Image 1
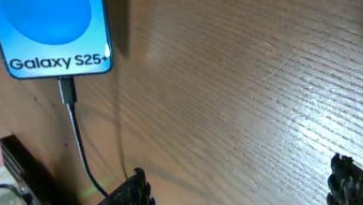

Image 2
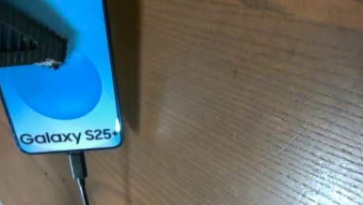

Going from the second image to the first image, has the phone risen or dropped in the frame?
risen
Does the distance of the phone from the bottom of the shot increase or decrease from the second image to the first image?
increase
